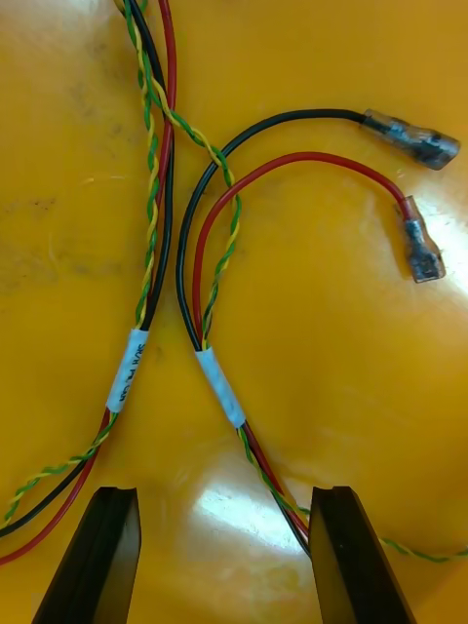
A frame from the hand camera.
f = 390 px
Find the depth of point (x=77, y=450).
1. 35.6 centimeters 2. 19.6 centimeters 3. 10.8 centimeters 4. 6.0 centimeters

3

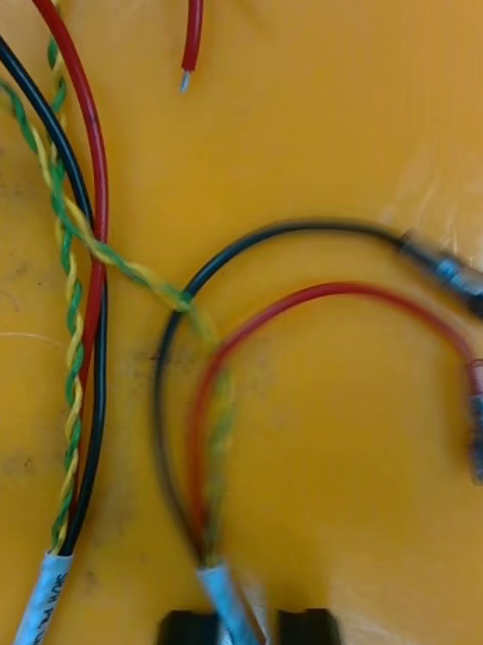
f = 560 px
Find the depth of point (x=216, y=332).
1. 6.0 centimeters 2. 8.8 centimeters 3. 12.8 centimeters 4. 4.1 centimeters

2

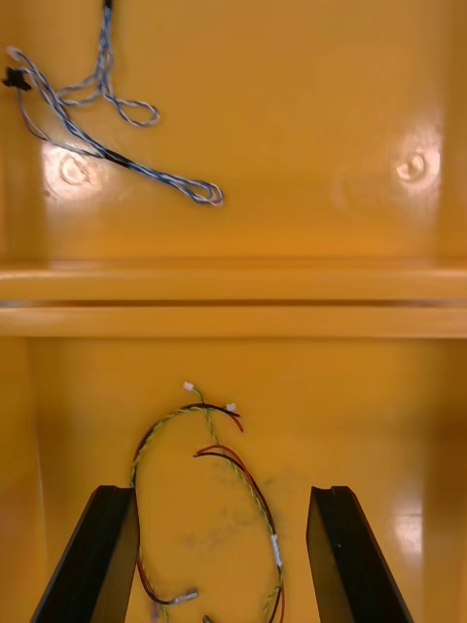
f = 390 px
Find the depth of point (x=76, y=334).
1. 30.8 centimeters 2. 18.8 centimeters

2

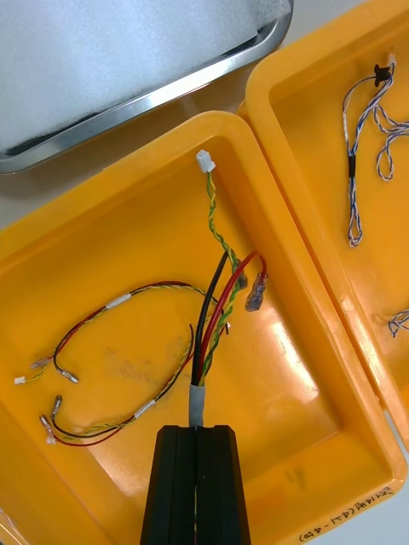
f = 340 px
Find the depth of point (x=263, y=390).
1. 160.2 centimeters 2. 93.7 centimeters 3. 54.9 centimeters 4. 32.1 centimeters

4

